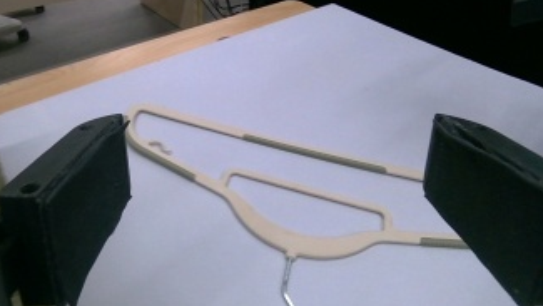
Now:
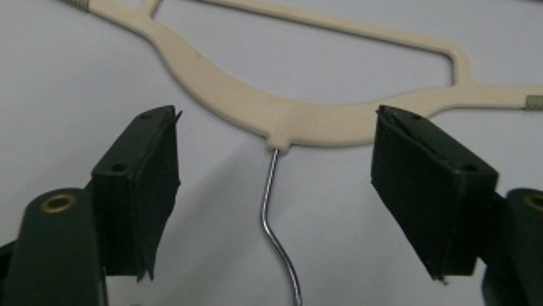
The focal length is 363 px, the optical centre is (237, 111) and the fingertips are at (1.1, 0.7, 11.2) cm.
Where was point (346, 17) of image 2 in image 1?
[328, 190]
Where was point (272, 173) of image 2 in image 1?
[288, 271]
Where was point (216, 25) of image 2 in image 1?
[259, 192]
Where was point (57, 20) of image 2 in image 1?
[178, 185]
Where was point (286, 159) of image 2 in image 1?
[295, 264]
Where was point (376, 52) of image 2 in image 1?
[343, 210]
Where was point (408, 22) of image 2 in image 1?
[361, 194]
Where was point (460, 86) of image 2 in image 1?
[386, 230]
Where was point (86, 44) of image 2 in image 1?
[193, 199]
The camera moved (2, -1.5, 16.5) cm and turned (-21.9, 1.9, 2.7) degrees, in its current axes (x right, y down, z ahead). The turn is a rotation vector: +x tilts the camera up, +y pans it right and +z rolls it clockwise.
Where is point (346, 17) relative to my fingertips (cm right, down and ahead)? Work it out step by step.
In image 1: (328, 190)
Lens distortion: small
Corrected for the turn = (328, 190) rotated by (21.9, -1.9, -2.7) degrees = (315, 45)
Shift in x = 315 - 346 = -31 px
Pixels from centre = 315 - 237 = 78 px
Depth = (focal length * move right - pixels from centre * move ahead) / shift = (363 * 2 - 78 * 16.5) / (-31) = (726 - 1287) / (-31) = -561 / (-31) = 18.1 cm
Right of the camera = (x - centre x) * depth / focal length = (346 - 237) * 18.1 / 363 = 5.4 cm
Down from the camera = (y - centre y) * depth / focal length = (17 - 111) * 18.1 / 363 = -4.7 cm
Offset = (right, down, depth) - fingertips = (5.4, -4.7, 18.1) - (1.1, 0.7, 11.2) = (4.3, -5.4, 6.9) cm
Is that point where the fingertips would close? no
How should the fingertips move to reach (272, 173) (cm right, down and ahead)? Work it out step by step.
In image 1: (288, 271)
Lens distortion: small
Corrected for the turn = (288, 271) rotated by (21.9, -1.9, -2.7) degrees = (276, 121)
Shift in y = 121 - 173 = -52 px
Pixels from centre = 121 - 111 = 10 px
Depth = (focal length * move down - pixels from centre * move ahead) / shift = (363 * (-1.5) - 10 * 16.5) / (-52) = (-544.5 - 165) / (-52) = -709.5 / (-52) = 13.6 cm
Right of the camera = (x - centre x) * depth / focal length = (272 - 237) * 13.6 / 363 = 1.3 cm
Down from the camera = (y - centre y) * depth / focal length = (173 - 111) * 13.6 / 363 = 2.3 cm
Offset = (right, down, depth) - fingertips = (1.3, 2.3, 13.6) - (1.1, 0.7, 11.2) = (0.2, 1.6, 2.4) cm
Is that point where the fingertips would close? no
